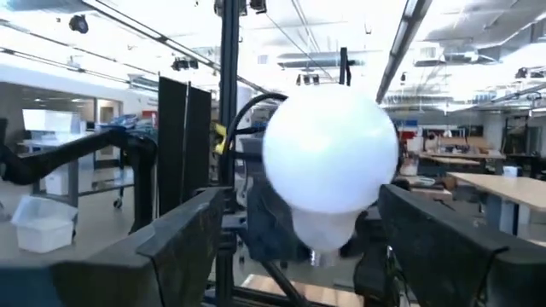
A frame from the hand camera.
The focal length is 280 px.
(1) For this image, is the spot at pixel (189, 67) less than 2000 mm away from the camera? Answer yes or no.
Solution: No.
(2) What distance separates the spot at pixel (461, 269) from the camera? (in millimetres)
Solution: The depth at the spot at pixel (461, 269) is 65 mm.
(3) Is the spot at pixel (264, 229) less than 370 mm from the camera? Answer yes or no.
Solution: Yes.
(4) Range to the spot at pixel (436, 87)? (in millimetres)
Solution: Along the camera's viewing axis, the spot at pixel (436, 87) is 5025 mm out.
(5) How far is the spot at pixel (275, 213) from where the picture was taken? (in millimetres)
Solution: The depth at the spot at pixel (275, 213) is 232 mm.
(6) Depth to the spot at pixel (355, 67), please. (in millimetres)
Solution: Relative to the camera, the spot at pixel (355, 67) sits at a depth of 5171 mm.
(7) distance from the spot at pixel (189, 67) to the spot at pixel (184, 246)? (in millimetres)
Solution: The 3D distance between the spot at pixel (189, 67) and the spot at pixel (184, 246) comes to 5626 mm.
